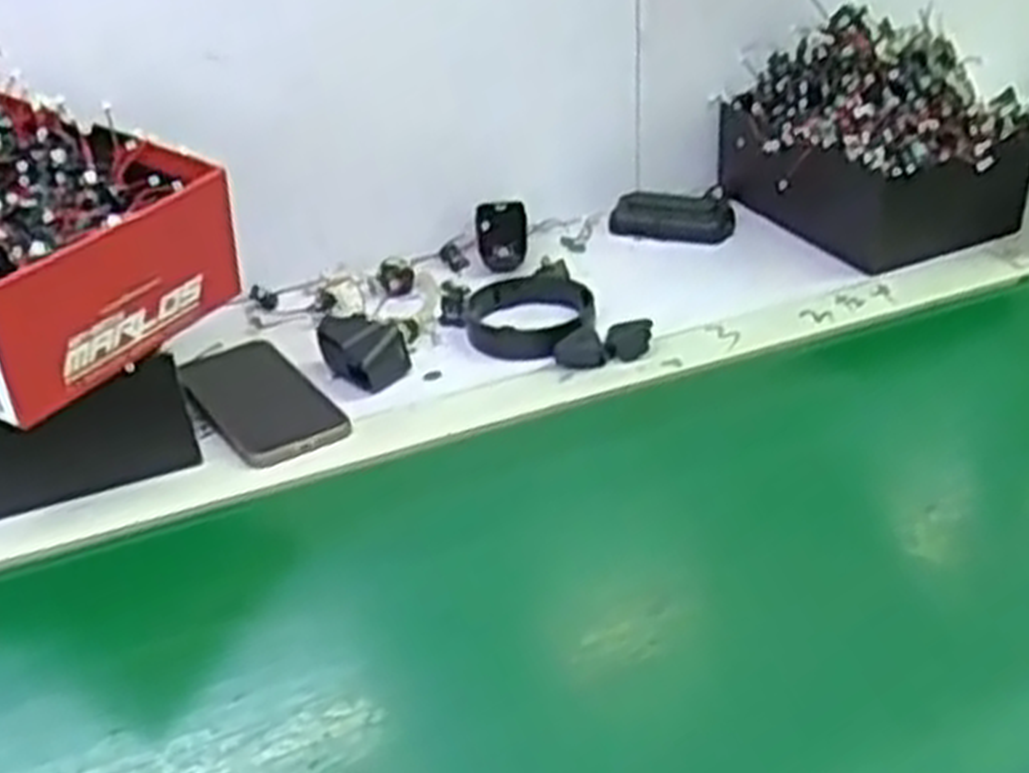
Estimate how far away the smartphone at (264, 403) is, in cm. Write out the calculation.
Edge pixels: (178, 368), (351, 431)
Actual size parallel to the image plane ≈ 12.9 cm
Size in the image = √((351 − 178)² + (431 − 368)²) = 184 px
Focal length ≈ 1190 px
Distance from the camera = focal length × actual size ÷ size in the image = 1190 × 12.9 ÷ 184 = 83.4 cm
